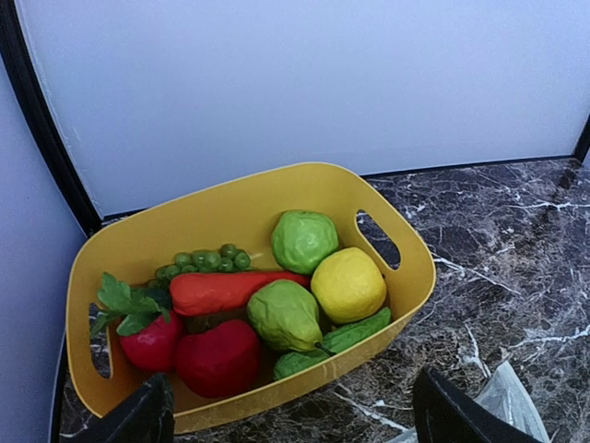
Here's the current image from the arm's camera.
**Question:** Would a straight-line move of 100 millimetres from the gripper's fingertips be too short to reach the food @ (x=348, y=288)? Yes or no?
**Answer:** yes

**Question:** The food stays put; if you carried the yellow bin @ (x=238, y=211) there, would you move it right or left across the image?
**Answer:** right

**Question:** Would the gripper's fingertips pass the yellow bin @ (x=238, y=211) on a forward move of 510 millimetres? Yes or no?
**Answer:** yes

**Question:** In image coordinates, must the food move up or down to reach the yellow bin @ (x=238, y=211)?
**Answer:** up

